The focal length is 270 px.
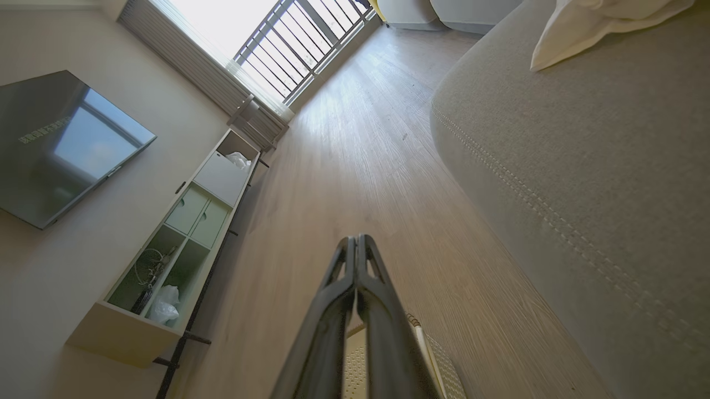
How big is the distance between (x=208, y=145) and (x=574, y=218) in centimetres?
302.2

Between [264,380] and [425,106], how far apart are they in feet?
3.951

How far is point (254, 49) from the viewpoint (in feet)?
10.621

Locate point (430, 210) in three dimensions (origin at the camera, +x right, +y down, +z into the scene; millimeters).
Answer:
(220, 32, 803)

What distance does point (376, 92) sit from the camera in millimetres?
1789

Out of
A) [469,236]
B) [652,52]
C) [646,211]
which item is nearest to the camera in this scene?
[646,211]

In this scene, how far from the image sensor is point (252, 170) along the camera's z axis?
94.99 inches

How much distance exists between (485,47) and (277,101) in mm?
3407

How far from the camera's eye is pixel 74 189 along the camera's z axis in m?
1.462

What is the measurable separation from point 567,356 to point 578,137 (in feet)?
1.263

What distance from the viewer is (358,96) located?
2042 millimetres

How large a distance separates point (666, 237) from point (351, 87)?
7.811 ft

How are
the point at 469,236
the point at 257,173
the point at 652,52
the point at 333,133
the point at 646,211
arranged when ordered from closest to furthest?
the point at 646,211 < the point at 652,52 < the point at 469,236 < the point at 333,133 < the point at 257,173

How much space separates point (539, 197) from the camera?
201 millimetres

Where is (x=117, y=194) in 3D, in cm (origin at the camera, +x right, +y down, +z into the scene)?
(-150.0, -3.0, 171.0)

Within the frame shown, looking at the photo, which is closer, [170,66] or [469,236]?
[469,236]

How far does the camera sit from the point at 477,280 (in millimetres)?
579

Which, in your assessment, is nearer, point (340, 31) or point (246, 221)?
point (246, 221)

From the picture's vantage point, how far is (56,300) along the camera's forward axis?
1.191m

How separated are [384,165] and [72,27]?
3170mm

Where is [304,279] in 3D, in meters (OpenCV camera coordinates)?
(-0.196, 0.310, 1.074)

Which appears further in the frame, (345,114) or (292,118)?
(292,118)

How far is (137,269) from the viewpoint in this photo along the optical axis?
1.407 metres
